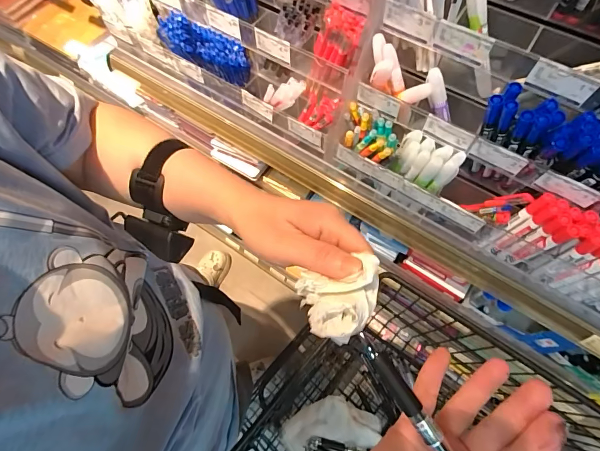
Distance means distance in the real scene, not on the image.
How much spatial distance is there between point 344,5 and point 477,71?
0.647 feet

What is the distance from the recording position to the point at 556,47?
419mm

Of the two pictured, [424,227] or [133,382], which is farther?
[424,227]

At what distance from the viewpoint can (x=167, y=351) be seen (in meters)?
0.365

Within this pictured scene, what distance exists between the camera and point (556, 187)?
443 mm

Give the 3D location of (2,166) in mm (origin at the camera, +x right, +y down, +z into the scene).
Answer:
(-207, -41, 246)

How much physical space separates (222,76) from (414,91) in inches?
13.18

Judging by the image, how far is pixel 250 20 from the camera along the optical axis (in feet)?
1.840

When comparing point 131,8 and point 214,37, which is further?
point 131,8

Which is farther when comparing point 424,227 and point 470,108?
point 424,227

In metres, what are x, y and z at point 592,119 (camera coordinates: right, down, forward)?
(0.322, -0.116, 0.388)

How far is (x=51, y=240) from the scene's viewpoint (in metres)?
0.258

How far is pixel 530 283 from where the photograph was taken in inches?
21.60

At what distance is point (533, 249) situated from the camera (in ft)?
1.637

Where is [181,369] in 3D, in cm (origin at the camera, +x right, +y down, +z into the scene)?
(-12.2, 14.8, 36.2)

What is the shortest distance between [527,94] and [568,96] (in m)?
0.051

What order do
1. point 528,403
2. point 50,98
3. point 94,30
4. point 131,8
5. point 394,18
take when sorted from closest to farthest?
point 528,403, point 50,98, point 394,18, point 131,8, point 94,30

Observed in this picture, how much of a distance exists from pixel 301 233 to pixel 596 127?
1.206ft

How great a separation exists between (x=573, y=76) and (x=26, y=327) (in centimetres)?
54.9

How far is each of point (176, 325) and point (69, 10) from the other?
1249mm

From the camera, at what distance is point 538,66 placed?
392mm

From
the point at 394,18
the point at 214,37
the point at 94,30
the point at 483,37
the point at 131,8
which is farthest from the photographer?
the point at 94,30

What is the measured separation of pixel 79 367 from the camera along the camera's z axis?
238 mm
